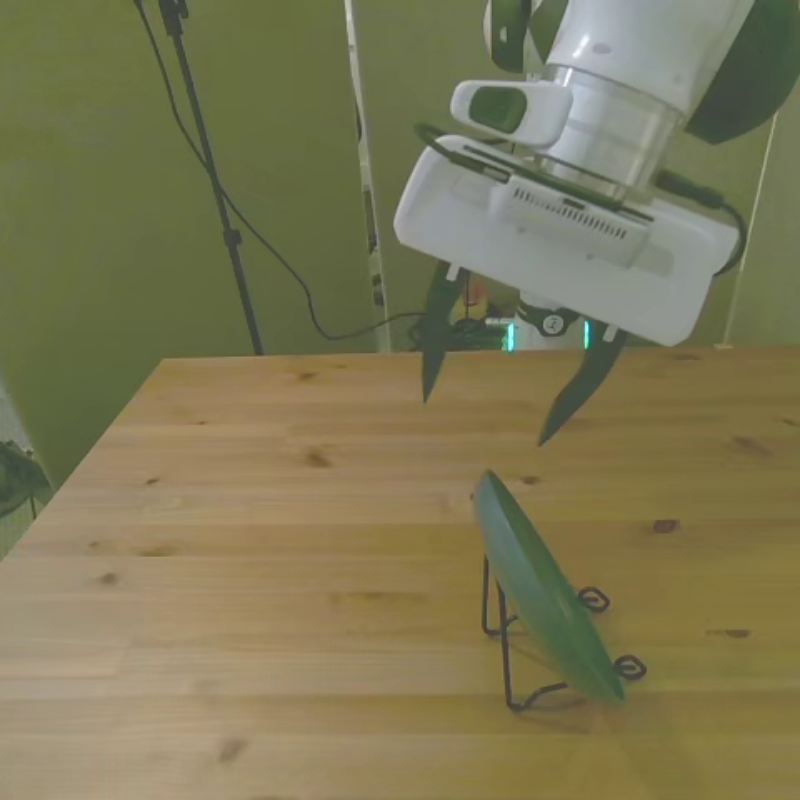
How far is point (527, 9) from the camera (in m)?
0.731
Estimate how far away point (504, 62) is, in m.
0.783
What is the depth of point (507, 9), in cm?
73.2
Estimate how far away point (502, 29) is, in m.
0.751
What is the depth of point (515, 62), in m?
0.777
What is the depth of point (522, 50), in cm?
76.0
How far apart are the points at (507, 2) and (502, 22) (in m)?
0.020
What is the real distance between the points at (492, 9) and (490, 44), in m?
0.036
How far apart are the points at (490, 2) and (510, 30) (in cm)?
4.9
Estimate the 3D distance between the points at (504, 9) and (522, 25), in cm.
2.7
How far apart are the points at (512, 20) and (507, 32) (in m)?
0.014
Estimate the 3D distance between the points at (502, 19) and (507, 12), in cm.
0.9
